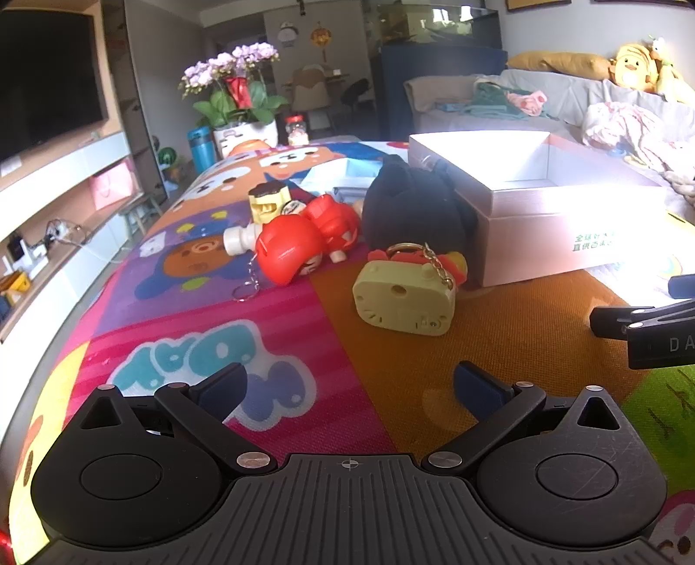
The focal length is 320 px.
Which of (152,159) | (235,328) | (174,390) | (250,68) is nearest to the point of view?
(174,390)

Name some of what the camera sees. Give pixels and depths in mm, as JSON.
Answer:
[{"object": "black plush", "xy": [412, 204], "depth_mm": 182}, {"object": "blue cup", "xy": [201, 147], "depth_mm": 729}, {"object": "potted orchid", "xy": [237, 87], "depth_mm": 1020}, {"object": "small yellow block toy", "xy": [268, 203], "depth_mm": 308}, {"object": "colourful cartoon mat", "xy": [243, 313], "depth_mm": 220}, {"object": "jar", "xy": [296, 129], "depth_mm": 1177}]

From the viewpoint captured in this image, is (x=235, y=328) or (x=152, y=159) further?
(x=152, y=159)

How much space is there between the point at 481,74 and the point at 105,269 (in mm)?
2697

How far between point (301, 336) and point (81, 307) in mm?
1719

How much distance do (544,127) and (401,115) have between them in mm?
1136

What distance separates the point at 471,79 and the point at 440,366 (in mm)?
2115

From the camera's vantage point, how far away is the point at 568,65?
1.056 metres

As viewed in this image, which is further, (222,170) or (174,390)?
(222,170)

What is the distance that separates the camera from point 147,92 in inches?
88.44

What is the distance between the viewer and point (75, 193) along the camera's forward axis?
1.538m

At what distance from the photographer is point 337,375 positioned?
0.167m

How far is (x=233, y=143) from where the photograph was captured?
0.982 meters

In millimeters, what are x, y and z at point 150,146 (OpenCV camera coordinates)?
(-1700, -1214, 2238)

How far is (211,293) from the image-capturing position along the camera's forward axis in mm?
245

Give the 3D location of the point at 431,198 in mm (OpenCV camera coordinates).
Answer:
(50, -52, 184)

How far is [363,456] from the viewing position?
0.062m

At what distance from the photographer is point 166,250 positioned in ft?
1.040
